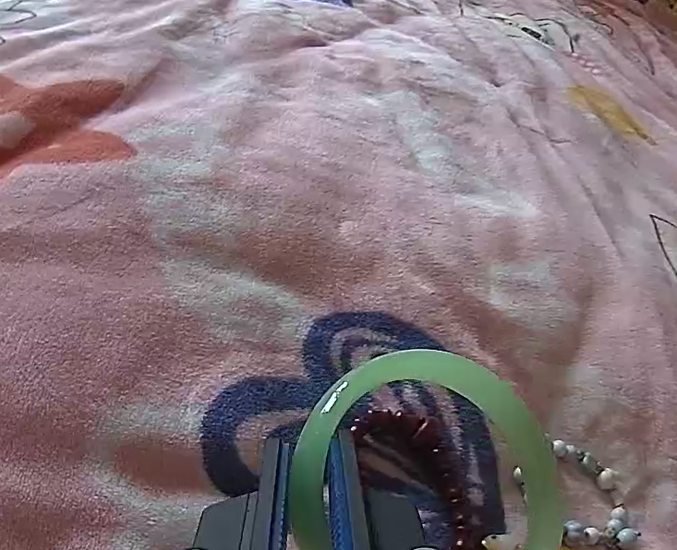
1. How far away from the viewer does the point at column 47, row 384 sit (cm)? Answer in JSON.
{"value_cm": 18.8}
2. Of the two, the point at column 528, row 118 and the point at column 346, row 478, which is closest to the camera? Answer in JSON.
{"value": "point at column 346, row 478"}
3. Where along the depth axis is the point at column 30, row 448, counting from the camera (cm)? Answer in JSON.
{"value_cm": 17.1}
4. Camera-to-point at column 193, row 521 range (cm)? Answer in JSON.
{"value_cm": 17.5}
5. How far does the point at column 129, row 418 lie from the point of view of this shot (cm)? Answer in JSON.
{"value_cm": 19.2}
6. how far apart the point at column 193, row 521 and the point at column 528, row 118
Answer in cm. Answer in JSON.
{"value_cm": 44.5}
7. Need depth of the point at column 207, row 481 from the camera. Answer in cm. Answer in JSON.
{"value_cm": 18.6}
